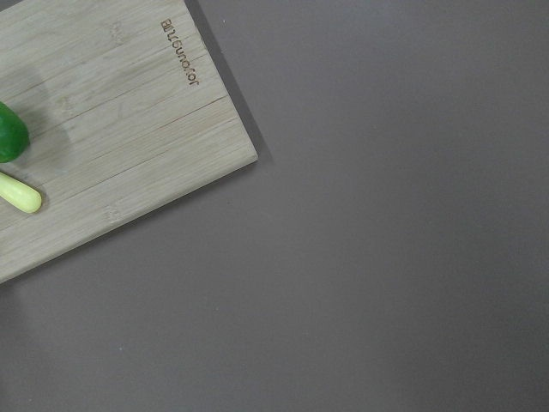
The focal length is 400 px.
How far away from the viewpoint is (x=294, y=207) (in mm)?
381

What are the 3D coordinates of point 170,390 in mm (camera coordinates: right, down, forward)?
(-99, 171, 376)

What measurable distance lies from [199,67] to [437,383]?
1.208 ft

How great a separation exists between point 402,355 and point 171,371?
0.217 metres

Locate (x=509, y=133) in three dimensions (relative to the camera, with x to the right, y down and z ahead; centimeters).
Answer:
(22.2, -7.1, 37.8)

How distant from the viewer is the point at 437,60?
1.261 feet

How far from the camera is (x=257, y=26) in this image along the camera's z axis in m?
0.393

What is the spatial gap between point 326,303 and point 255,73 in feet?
0.760

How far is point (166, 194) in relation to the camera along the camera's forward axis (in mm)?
370

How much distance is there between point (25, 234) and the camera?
1.221 ft

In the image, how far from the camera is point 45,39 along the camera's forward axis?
0.383m

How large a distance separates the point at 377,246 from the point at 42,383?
34.5 cm

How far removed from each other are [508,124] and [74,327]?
1.501ft

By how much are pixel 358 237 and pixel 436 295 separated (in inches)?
3.54

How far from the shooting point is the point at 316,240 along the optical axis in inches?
14.90

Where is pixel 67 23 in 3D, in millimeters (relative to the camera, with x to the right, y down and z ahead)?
(-200, -178, 384)

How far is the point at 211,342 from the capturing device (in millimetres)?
377

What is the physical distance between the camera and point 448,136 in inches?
14.95
